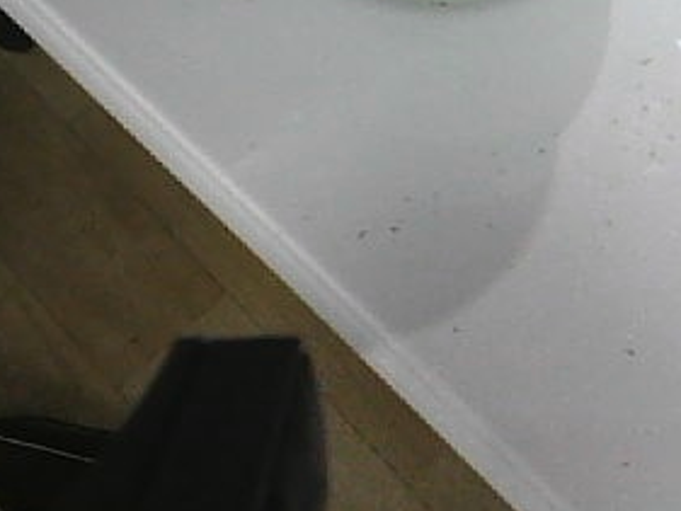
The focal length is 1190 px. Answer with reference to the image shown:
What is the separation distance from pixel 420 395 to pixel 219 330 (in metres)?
0.848

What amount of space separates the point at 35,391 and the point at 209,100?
866 millimetres

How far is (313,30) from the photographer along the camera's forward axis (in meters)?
0.365

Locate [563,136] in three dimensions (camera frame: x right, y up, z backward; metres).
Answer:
(0.065, 0.034, -0.346)

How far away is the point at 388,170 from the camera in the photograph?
34.9cm

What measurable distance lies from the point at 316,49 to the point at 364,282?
0.075 meters

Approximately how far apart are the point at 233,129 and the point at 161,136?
0.022 meters

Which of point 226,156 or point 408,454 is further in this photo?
point 408,454

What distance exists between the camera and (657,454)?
0.318 m

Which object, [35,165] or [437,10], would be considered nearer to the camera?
[437,10]

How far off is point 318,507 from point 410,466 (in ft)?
3.249

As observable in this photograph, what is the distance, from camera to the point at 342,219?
0.346 m

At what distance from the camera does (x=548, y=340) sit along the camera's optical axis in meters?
0.330

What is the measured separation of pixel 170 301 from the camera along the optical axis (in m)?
1.182

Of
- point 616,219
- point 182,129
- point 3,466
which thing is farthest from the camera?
point 3,466

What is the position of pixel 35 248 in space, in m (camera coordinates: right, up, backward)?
(-0.293, 0.010, -1.215)

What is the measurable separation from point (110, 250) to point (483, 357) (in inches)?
35.90

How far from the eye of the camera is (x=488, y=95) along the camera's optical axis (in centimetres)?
35.2

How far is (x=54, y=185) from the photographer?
4.034ft

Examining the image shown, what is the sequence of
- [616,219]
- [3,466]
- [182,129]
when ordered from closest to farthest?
1. [616,219]
2. [182,129]
3. [3,466]

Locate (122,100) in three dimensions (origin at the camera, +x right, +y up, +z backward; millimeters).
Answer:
(-65, 47, -366)

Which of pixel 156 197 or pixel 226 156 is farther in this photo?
pixel 156 197

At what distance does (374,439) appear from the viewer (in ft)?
3.594
